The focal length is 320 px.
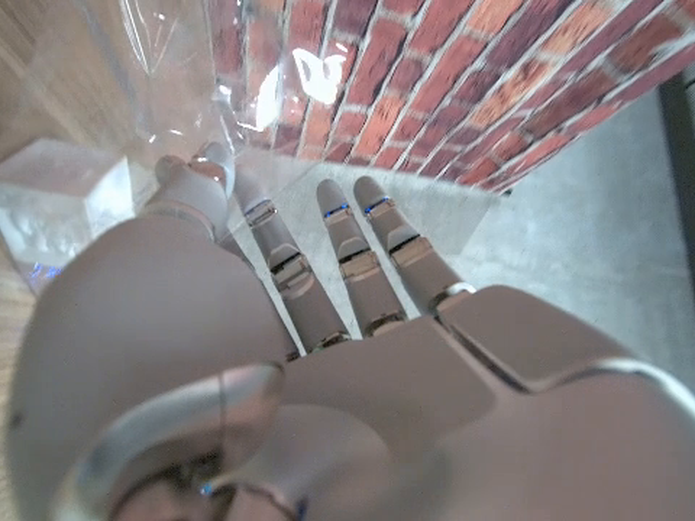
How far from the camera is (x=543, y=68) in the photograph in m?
0.644

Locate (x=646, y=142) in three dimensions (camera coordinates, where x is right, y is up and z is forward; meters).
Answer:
(1.045, 0.384, 1.333)

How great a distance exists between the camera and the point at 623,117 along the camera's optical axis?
1.330 meters

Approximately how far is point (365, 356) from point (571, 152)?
142.2 centimetres

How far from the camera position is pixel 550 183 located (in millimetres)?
1178

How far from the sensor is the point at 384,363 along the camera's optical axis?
0.066 m

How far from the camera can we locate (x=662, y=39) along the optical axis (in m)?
0.590

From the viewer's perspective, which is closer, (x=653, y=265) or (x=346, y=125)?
(x=346, y=125)

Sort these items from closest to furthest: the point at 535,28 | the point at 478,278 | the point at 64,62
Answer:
the point at 64,62 → the point at 535,28 → the point at 478,278

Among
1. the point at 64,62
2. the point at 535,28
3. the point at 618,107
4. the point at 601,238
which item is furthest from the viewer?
the point at 601,238

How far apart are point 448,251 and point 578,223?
47.5cm

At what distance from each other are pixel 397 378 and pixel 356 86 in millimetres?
684

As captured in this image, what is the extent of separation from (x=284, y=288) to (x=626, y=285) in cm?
137.9

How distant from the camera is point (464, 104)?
2.359 feet

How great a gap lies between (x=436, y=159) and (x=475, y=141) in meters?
0.105

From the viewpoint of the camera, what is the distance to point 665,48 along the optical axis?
1.960 feet

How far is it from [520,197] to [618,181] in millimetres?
393

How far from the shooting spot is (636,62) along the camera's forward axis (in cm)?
62.8

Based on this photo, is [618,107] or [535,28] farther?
[618,107]

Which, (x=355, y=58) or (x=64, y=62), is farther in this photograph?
(x=355, y=58)

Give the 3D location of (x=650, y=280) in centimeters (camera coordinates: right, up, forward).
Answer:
(96.1, -6.1, 120.0)

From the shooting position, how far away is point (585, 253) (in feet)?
3.785

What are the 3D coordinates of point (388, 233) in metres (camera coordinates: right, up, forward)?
(0.015, 0.009, 0.129)
